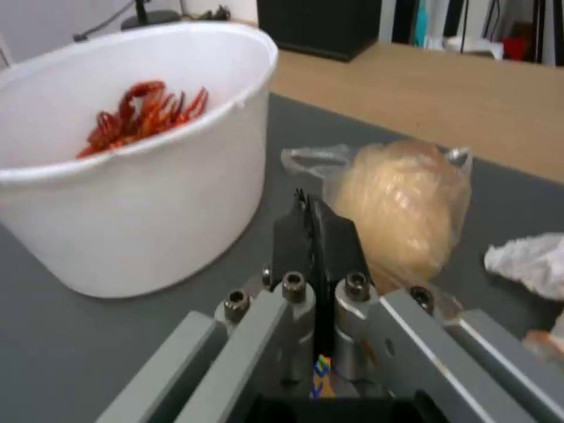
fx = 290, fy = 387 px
Q: Tell me the distance from the viewpoint to the crumpled tissue at x=529, y=262. Reply in plain English.
A: Its depth is about 16.8 cm.
Q: From this vantage point, how far off is point x=127, y=116? Reply in plain English.
A: I'd say 30.4 cm.
Q: Can you measure point x=418, y=252 to the crumpled tissue at x=529, y=262? Reply in plain English.
A: Close to 6.8 cm.
Q: Next, the distance between point x=127, y=116 and point x=526, y=77. Reply in plain English.
A: Around 52.2 cm.
Q: As seen in the photo, which lies farther from the camera: point x=416, y=264 or point x=89, y=74? Reply in plain English.
A: Point x=89, y=74 is more distant.
Q: camera to point x=188, y=196 distance pls
Reply in plain English.
A: Somewhere near 17.6 cm.
